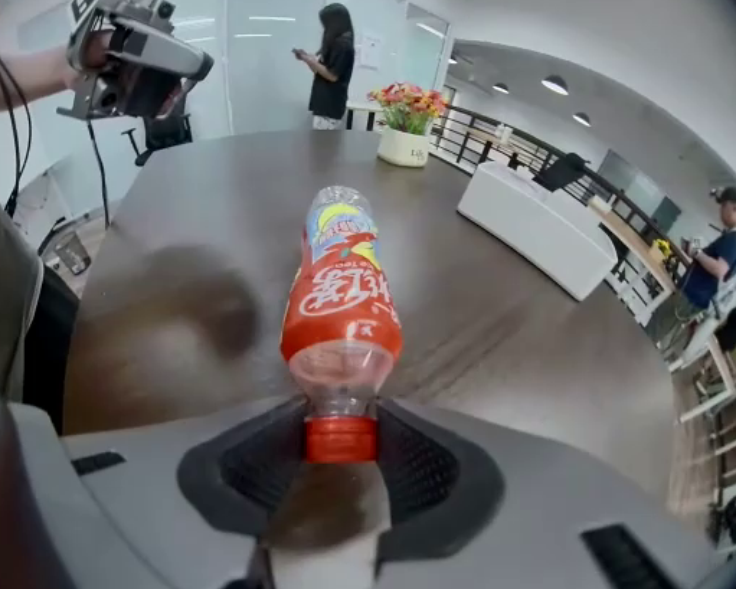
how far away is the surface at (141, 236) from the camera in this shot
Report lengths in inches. 8.3 in.
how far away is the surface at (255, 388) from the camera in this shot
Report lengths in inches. 5.8 in.
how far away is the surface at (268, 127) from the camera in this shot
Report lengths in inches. 82.2 in.
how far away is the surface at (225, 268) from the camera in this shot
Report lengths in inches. 8.3 in.
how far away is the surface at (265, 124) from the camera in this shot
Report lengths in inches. 80.5 in.
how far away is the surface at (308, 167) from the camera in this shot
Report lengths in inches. 16.3 in.
